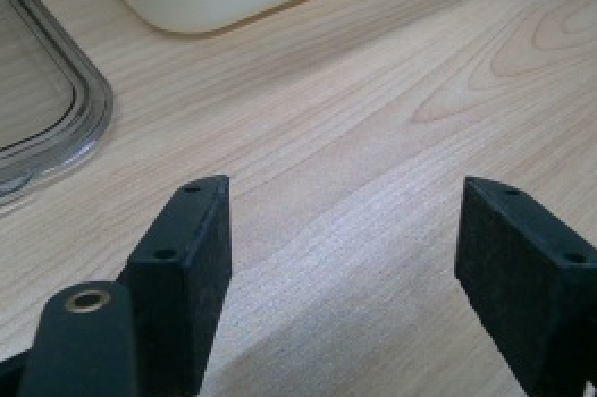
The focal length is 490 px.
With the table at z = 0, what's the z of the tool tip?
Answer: Around 2.6 cm.
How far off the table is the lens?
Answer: Around 11.6 cm.
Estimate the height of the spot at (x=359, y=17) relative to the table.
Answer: Around 0.0 cm.
